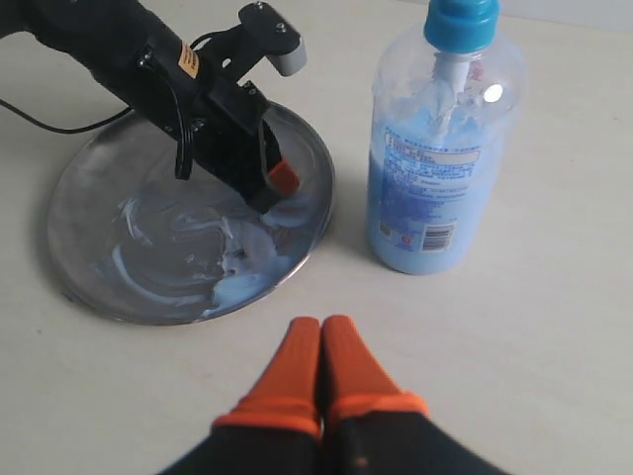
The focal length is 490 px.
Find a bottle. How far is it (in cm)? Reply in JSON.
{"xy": [435, 179], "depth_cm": 29.7}
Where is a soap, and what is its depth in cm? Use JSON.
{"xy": [247, 282], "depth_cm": 40.7}
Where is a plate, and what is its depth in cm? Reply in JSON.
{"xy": [89, 199], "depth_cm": 46.6}
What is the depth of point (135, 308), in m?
0.398
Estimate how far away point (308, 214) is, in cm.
44.1
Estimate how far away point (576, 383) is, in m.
0.348
